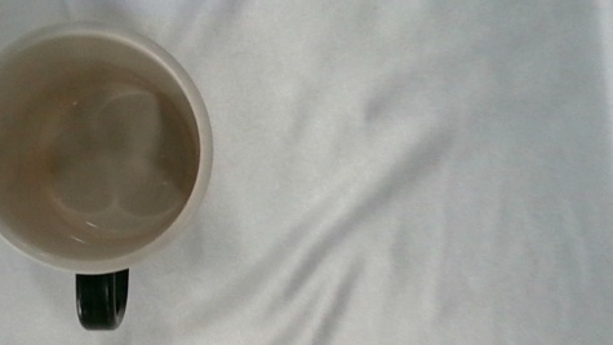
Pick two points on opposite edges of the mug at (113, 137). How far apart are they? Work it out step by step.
Actual span ≈ 11.9 cm
Edge pixels: (4, 238), (185, 71)
Span in pixels = √((185 − 4)² + (238 − 71)²) = 246 px
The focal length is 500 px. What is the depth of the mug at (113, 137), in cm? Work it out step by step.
Distance = focal length × actual span / span in pixels = 500 × 11.9 / 246 = 24.2 cm
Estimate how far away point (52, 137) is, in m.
0.253
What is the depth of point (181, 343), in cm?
27.8
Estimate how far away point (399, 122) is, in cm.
27.8
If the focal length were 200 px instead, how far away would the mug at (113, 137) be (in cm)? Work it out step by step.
Distance = focal length × actual span / span in pixels = 200 × 11.9 / 246 = 9.7 cm
